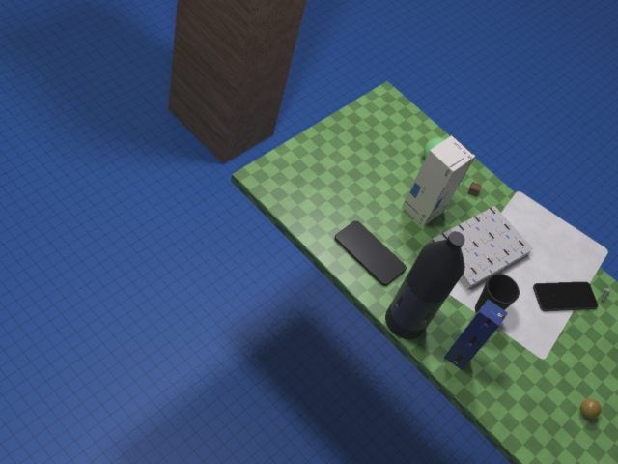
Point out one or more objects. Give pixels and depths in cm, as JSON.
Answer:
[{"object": "box", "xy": [475, 334], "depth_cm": 155.2}]

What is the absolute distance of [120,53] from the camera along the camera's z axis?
3149mm

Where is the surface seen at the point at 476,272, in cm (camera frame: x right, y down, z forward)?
(36.4, 8.7, 176.9)

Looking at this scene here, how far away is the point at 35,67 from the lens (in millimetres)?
3026

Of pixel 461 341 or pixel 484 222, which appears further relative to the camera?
pixel 484 222

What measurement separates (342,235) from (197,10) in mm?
1140

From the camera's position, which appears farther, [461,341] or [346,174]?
[346,174]

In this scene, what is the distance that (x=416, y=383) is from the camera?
8.543 ft

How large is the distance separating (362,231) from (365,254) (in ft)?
0.198

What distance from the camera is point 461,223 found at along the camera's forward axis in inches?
72.37

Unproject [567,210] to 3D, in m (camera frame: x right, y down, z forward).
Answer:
(1.001, -0.084, 3.155)

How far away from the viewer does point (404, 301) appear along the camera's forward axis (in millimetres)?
1584

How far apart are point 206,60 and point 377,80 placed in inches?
36.15

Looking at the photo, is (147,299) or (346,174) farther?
(147,299)

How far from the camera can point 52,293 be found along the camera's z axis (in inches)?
99.51

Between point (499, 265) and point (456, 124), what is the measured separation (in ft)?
5.249

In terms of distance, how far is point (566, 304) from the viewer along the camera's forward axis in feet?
5.868

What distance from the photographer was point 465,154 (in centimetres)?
171.2
